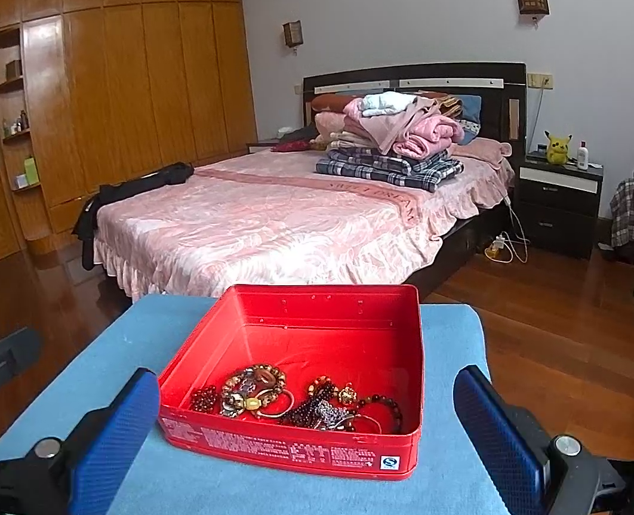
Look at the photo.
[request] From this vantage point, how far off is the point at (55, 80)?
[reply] approx. 7.3ft
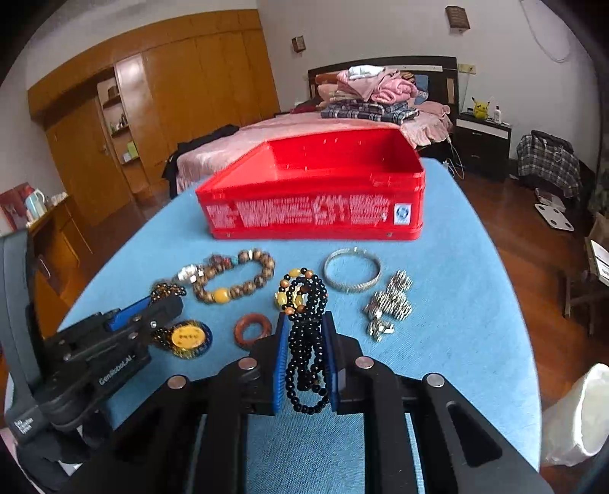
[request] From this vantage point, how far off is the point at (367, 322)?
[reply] approx. 0.5ft
